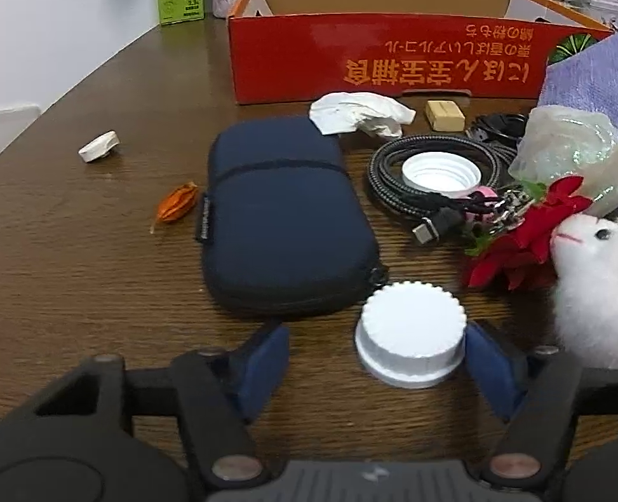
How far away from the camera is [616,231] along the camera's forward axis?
0.132 m

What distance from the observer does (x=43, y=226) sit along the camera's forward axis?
25.0cm

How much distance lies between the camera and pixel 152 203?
0.859 ft

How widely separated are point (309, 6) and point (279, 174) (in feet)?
1.262

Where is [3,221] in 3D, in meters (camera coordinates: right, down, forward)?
(-0.197, -0.014, 0.257)

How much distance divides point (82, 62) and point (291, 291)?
33.89 inches

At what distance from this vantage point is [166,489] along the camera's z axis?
57 millimetres

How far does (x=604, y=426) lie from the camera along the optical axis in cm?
13.5

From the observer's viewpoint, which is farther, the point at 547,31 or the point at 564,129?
the point at 547,31

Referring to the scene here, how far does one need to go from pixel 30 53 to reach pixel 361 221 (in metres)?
0.933

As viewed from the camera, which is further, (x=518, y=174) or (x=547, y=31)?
(x=547, y=31)

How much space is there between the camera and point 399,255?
21.5cm

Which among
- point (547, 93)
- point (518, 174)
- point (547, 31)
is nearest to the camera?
point (518, 174)

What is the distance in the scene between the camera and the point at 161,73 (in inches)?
17.80

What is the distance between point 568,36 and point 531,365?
1.118 feet

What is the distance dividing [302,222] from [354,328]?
4.8cm

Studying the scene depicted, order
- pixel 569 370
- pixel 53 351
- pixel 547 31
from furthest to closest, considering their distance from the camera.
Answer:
pixel 547 31 > pixel 53 351 > pixel 569 370

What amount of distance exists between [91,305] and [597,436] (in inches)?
8.35

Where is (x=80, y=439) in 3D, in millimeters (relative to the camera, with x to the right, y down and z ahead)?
(-37, 30, 65)

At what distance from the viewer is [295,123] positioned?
25.9 centimetres

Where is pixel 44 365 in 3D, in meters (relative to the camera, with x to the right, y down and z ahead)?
(-0.113, 0.050, 0.175)

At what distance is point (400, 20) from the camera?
31.5cm

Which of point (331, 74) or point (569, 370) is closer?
point (569, 370)
